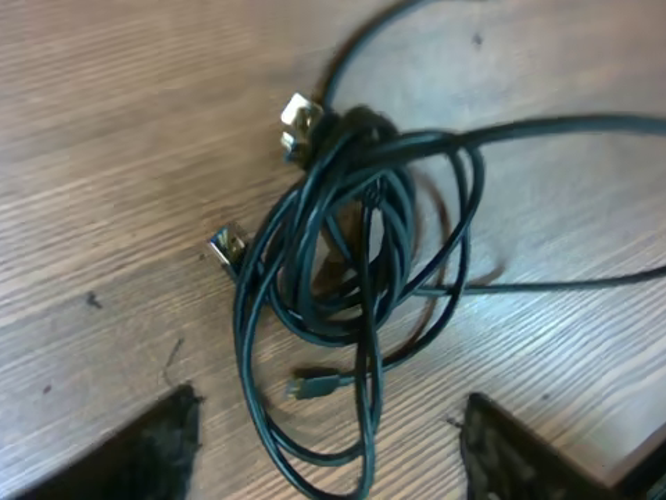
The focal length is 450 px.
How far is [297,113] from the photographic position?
19.8cm

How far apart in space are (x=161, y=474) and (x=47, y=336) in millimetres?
125

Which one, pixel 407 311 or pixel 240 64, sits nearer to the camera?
pixel 240 64

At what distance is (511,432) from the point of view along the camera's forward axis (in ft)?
0.238

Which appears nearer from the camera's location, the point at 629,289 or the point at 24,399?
the point at 24,399

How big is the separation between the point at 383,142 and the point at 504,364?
193 millimetres

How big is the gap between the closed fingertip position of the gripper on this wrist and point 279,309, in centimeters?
10.5

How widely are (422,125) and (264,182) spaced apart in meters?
0.088

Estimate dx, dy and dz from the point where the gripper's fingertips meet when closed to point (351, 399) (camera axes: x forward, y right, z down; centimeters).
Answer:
(14.9, 1.0, 4.7)

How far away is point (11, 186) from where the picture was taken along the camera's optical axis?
15.9 cm

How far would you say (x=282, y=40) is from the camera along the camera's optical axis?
0.621 ft

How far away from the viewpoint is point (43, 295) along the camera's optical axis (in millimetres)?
170

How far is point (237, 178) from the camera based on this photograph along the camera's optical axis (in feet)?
0.633

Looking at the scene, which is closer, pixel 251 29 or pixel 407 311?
pixel 251 29

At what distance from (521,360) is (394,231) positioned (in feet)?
0.522

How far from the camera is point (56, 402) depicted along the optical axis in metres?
0.179

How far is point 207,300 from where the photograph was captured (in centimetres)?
19.8

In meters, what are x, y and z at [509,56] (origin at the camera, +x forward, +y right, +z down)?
(0.245, 0.097, -0.106)

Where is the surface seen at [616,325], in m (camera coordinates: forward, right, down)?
(0.344, 0.220, 0.059)

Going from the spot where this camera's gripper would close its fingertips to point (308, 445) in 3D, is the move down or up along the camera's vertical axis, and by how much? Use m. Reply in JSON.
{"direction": "down", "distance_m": 0.069}

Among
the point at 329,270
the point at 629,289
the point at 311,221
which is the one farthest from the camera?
the point at 629,289

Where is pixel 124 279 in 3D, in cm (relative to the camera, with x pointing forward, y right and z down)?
(18.1, -8.4, 1.2)

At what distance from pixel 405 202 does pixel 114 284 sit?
128 mm

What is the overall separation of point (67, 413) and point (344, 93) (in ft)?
0.590

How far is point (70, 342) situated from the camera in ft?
0.580

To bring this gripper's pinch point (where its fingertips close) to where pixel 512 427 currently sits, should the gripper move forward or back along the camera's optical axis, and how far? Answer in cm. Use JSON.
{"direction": "back", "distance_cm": 2.0}

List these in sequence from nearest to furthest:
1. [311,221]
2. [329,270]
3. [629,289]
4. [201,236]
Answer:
[311,221] < [201,236] < [329,270] < [629,289]
